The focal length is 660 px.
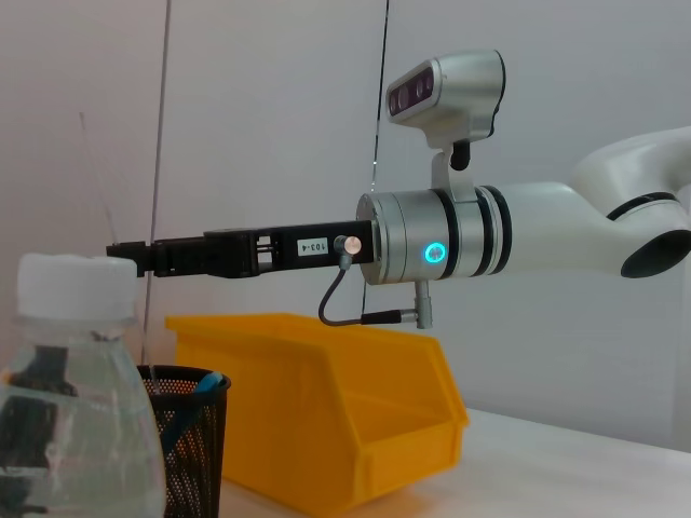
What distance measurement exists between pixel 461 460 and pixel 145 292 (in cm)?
33.4

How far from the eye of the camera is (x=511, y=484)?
0.570 metres

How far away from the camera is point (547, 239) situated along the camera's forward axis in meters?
0.431

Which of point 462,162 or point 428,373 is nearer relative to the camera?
point 462,162

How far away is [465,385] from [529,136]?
336 mm

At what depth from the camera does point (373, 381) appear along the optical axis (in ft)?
1.882

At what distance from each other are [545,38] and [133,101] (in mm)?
540

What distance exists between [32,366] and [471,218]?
0.295 m

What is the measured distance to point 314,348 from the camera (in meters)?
0.446

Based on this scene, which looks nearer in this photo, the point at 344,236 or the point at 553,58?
the point at 344,236

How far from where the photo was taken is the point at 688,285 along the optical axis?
0.818 m

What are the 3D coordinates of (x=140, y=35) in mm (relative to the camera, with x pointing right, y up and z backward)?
(-172, 198, -577)

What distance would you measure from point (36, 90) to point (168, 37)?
14.7 cm

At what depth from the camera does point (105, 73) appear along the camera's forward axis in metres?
0.550

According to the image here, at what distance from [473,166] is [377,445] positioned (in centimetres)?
53.6

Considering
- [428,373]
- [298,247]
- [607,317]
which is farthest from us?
[607,317]

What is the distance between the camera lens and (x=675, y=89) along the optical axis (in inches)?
30.67

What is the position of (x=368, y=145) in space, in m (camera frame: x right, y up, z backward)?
(0.043, 0.165, -0.927)

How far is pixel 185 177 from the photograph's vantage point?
2.072 ft

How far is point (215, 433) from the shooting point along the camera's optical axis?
0.373m

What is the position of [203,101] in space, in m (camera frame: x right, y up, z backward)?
(-0.132, 0.157, -0.646)

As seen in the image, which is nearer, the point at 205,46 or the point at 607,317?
the point at 205,46

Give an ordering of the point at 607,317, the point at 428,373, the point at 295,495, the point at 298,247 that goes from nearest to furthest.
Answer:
the point at 298,247
the point at 295,495
the point at 428,373
the point at 607,317
